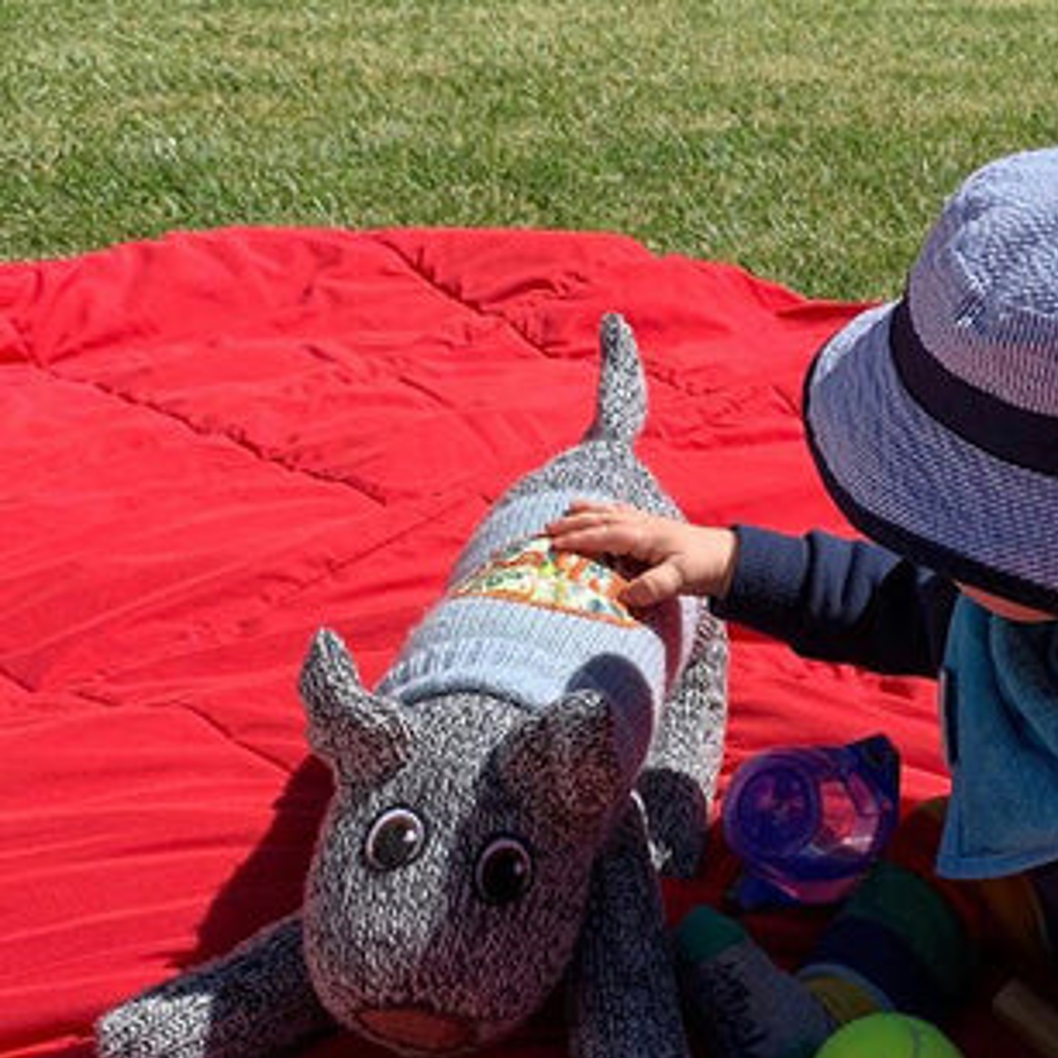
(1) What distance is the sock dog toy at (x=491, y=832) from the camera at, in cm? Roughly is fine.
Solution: 120
